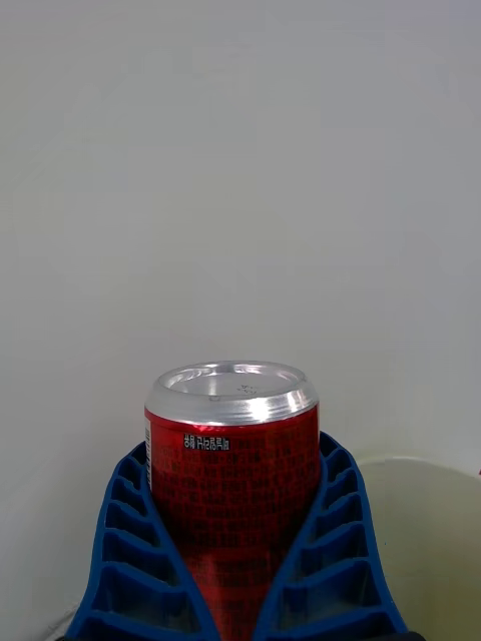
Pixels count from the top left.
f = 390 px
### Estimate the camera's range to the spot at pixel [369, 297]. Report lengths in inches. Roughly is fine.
About 12 inches

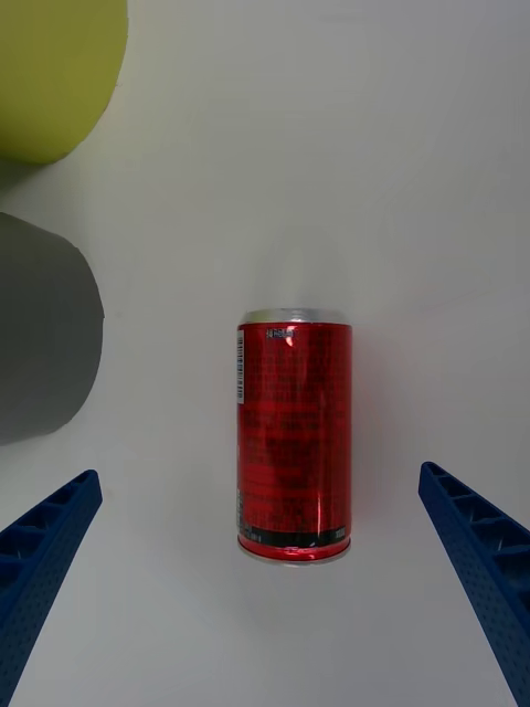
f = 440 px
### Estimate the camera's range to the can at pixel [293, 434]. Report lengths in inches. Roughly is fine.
About 7 inches

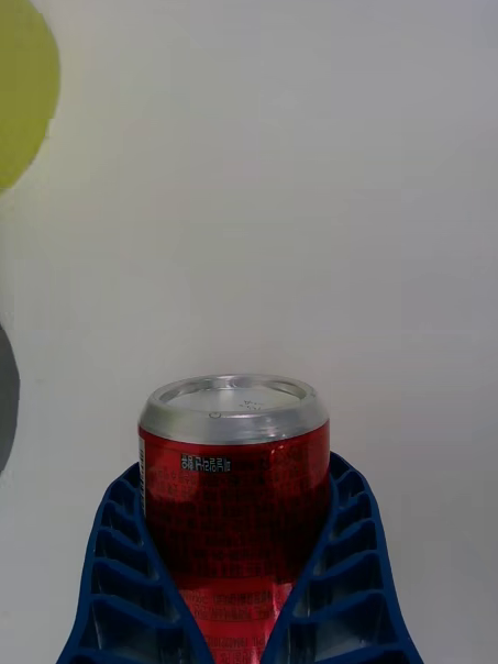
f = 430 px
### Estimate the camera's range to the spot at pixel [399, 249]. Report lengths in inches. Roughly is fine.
About 8 inches

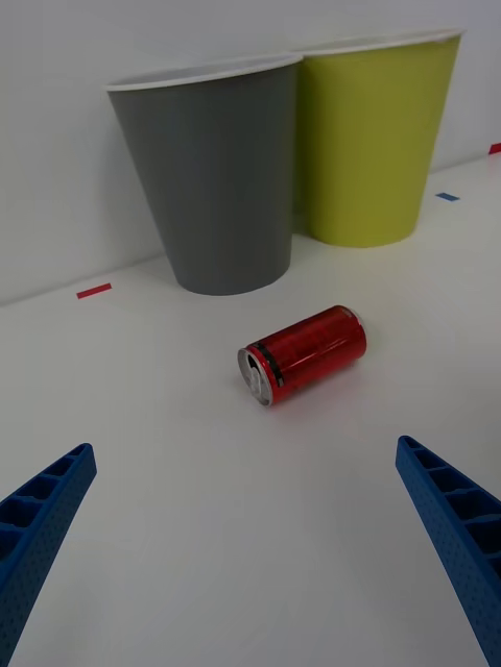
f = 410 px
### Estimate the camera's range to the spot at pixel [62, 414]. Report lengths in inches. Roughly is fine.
About 14 inches

